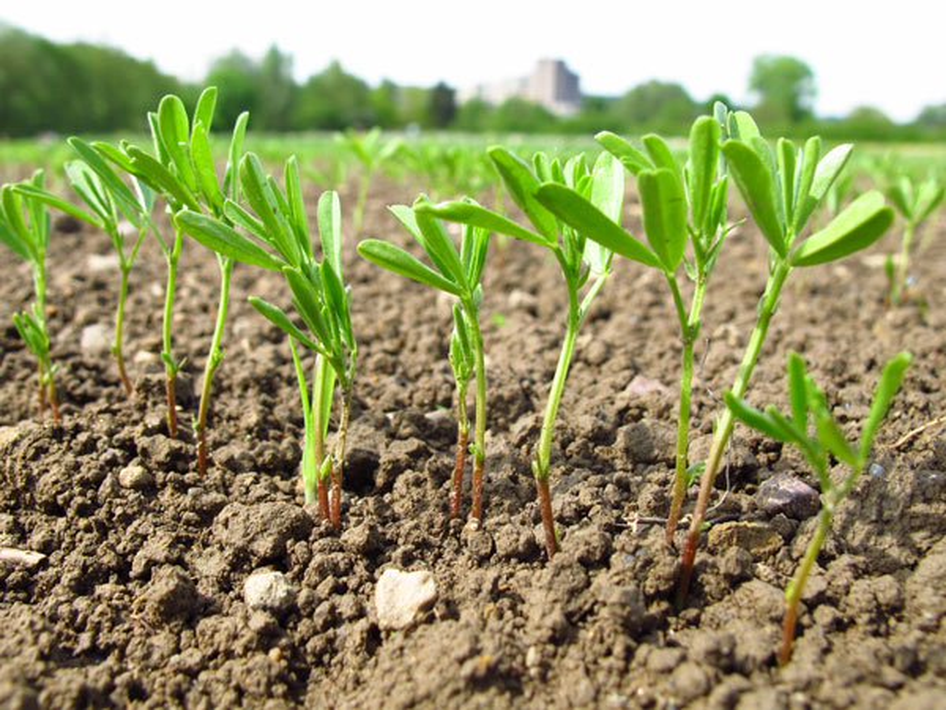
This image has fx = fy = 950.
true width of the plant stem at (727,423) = 0.2 centimeters
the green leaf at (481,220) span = 2.3 centimeters
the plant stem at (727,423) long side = 6.0 centimeters
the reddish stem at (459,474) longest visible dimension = 1.8 centimeters
